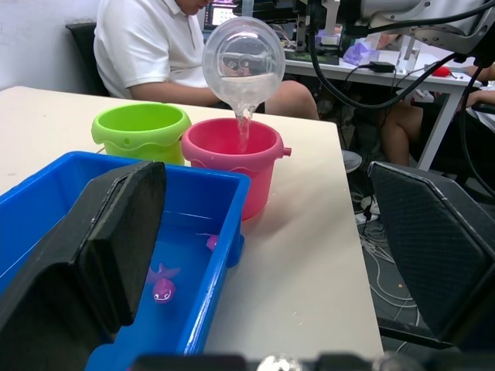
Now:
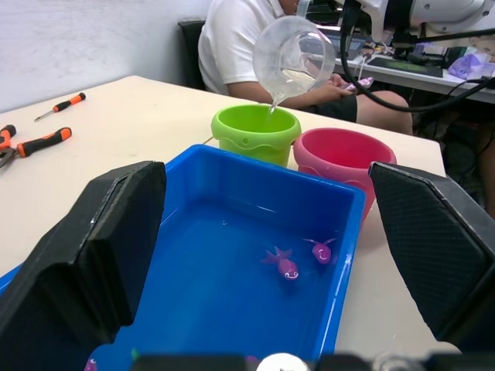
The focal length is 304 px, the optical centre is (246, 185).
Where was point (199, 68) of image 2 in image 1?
[99, 73]
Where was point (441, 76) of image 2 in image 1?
[338, 64]
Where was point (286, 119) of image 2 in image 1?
[173, 114]
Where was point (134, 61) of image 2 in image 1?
[18, 70]
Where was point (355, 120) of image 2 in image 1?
[264, 111]
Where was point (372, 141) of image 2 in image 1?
[260, 127]
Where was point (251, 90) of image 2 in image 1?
[154, 91]
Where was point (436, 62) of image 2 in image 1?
[333, 52]
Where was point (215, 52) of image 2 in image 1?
[111, 54]
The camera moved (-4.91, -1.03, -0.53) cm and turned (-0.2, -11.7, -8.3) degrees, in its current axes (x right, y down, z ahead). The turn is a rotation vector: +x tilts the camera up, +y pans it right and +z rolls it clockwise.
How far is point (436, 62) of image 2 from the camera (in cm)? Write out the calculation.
In image 1: (333, 52)
Lens distortion: too large to triangulate
Estimated depth ≈ 116.2 cm
